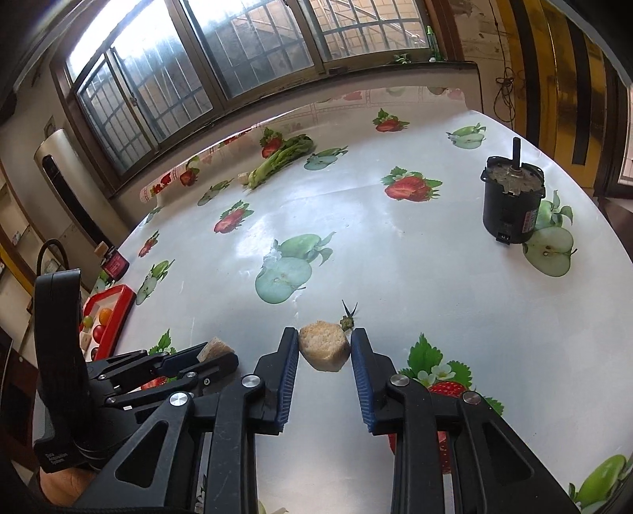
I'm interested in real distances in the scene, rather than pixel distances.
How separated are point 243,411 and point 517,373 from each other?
0.538 ft

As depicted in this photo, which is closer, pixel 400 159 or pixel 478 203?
pixel 478 203

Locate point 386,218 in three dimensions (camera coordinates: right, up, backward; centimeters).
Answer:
(6.8, 5.8, -25.1)

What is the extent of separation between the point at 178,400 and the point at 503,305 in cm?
20.6

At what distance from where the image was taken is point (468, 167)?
0.27 m

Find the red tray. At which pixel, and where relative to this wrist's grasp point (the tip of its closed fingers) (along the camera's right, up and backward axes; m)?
(118, 312), offset (-0.322, -0.026, -0.150)

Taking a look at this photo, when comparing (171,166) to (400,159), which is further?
(171,166)

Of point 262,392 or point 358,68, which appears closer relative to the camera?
point 262,392

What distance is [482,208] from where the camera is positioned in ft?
0.71

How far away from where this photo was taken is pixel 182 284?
0.958ft

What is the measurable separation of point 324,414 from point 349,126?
20.81 inches

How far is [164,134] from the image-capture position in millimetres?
1331

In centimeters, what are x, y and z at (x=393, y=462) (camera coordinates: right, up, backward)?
(4.3, -11.4, -10.9)

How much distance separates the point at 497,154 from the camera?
0.25 metres

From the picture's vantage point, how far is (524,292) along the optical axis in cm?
14.6

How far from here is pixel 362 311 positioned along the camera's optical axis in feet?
0.62

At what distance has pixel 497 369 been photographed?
0.399 feet

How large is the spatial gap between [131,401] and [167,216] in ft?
1.85
